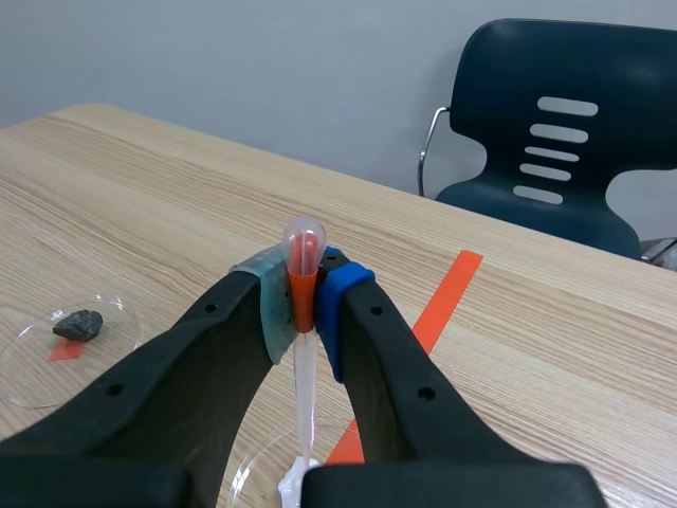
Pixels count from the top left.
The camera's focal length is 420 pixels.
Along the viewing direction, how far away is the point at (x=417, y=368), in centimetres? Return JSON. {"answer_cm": 7.0}
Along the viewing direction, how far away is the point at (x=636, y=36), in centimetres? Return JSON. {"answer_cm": 71.3}
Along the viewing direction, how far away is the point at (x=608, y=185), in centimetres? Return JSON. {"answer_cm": 94.6}
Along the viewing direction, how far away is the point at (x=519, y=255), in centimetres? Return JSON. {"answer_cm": 36.3}
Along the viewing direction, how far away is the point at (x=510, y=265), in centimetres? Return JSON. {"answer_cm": 35.4}
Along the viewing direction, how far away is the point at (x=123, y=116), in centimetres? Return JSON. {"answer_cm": 60.6}
